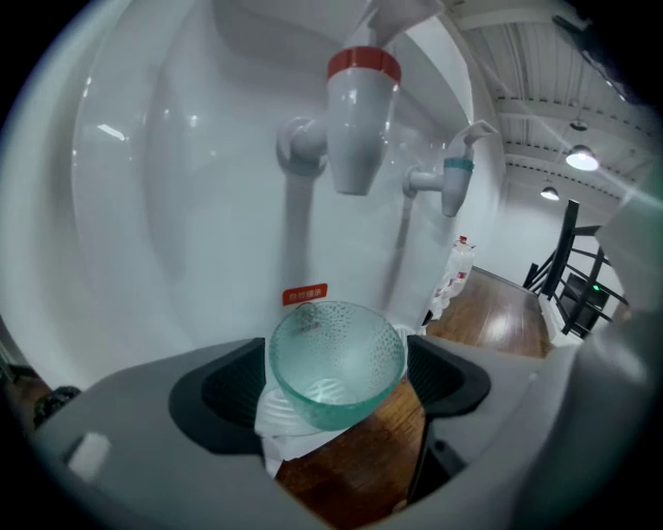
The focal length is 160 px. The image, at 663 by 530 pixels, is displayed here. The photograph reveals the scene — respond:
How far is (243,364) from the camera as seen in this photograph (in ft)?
0.186
